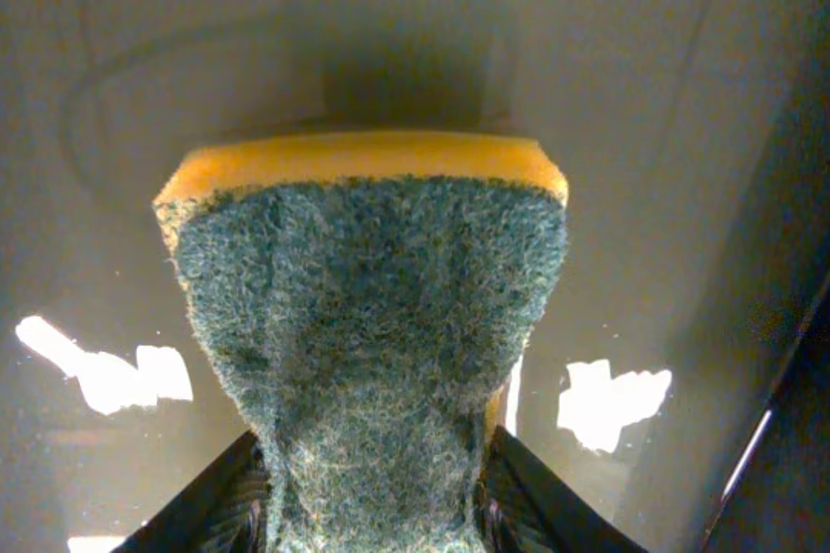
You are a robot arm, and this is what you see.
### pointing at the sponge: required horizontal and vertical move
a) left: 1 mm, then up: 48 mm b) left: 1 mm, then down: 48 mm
a

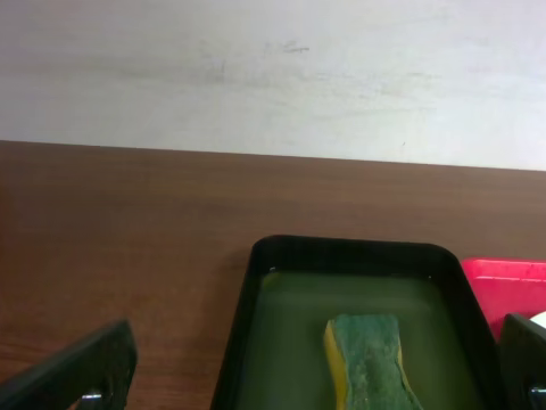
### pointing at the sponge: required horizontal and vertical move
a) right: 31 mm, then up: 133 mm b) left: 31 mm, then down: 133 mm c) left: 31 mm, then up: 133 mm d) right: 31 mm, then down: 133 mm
d

